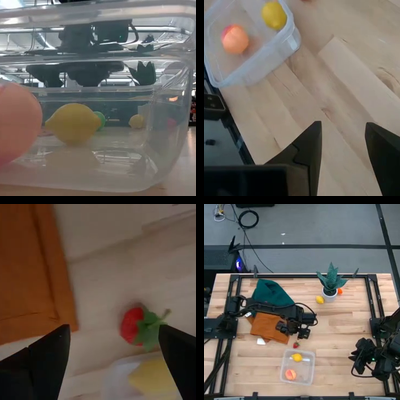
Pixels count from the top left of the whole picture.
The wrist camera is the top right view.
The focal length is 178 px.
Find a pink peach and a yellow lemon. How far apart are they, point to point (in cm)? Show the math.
Pink peach: pixel (234, 39), depth: about 32.2 cm
Yellow lemon: pixel (274, 15), depth: about 29.9 cm
Gap in the image plane: about 8.5 cm
Depth gap = 32.2 - 29.9 = 2.3 cm
Distance = sqrt(gap in the image plane^2 + depth gap^2) = sqrt(8.5^2 + 2.3^2) = 8.8 cm
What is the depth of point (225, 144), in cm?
139.7
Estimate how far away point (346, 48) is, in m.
0.277
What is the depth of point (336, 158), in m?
0.249
